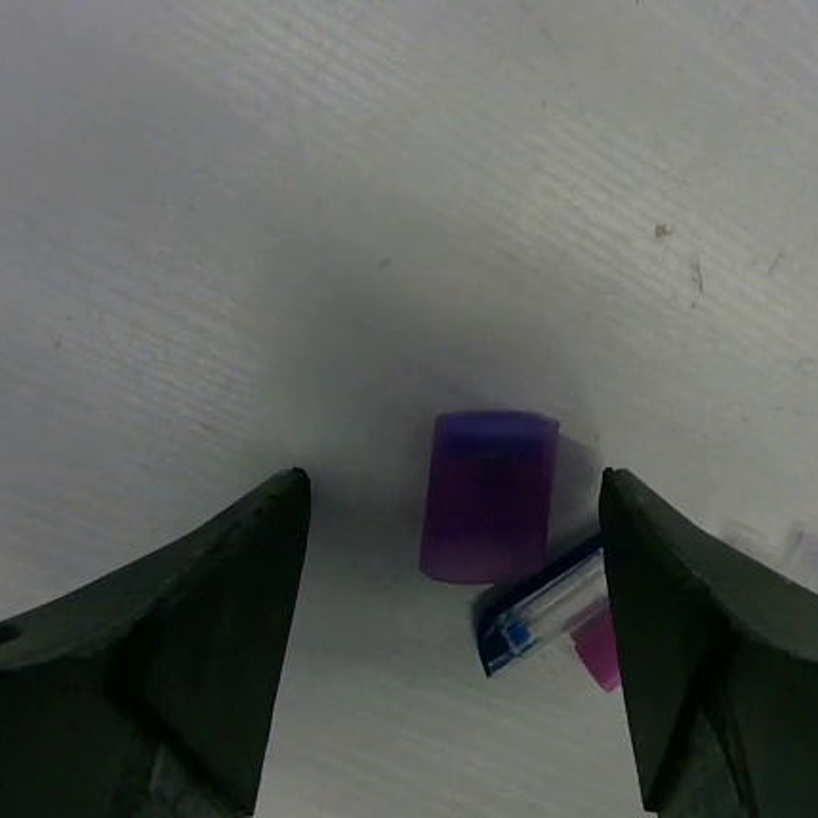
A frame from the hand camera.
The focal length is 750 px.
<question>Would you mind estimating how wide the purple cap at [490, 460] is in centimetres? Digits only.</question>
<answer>2.4</answer>
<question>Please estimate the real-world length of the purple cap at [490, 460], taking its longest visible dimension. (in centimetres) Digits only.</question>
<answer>3.5</answer>
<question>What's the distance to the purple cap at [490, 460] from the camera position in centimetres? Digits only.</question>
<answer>14.6</answer>
